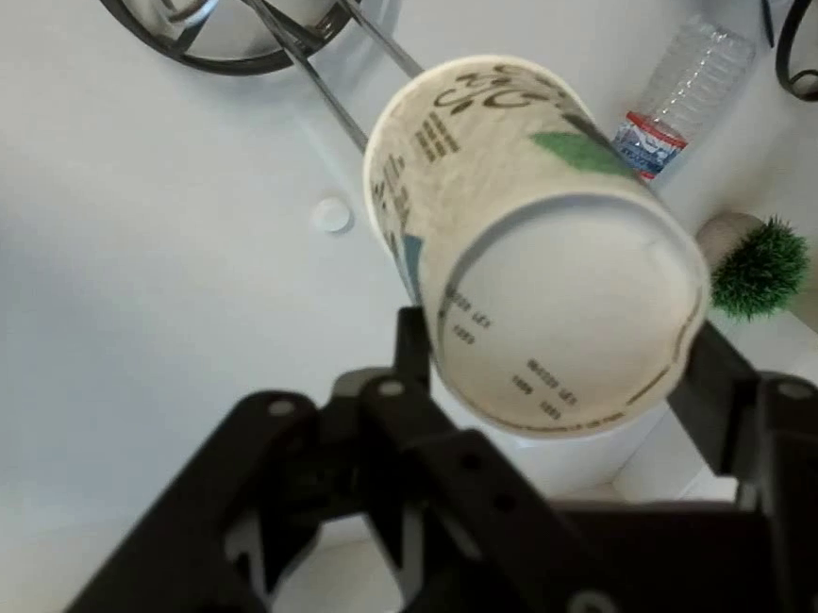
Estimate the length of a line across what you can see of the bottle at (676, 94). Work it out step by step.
Actual size ≈ 6.3 cm
Opposite edges: (651, 78), (712, 119)
Apparent size = √((712 − 651)² + (119 − 78)²) = 73 px
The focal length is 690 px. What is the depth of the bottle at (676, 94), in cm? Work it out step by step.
Distance from the camera = focal length × actual size / apparent size = 690 × 6.3 / 73 = 59.5 cm
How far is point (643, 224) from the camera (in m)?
0.145
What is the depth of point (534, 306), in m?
0.154
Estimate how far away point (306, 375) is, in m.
0.683
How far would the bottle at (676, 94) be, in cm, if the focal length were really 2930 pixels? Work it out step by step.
Distance from the camera = focal length × actual size / apparent size = 2930 × 6.3 / 73 = 252.9 cm
